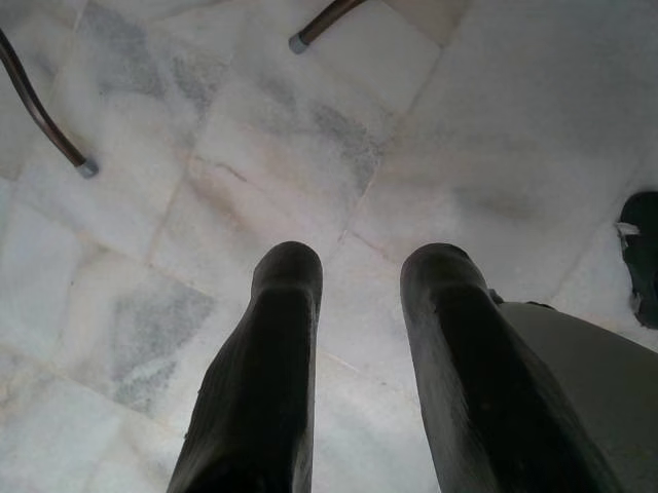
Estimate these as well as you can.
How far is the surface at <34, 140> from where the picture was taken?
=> The depth is 67.2 centimeters.
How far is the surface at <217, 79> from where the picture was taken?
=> The depth is 63.2 centimeters.
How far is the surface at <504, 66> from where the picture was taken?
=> The depth is 58.4 centimeters.
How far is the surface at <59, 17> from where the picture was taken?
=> The depth is 65.2 centimeters.
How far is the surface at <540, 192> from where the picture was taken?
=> The depth is 57.9 centimeters.
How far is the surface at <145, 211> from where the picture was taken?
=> The depth is 65.6 centimeters.
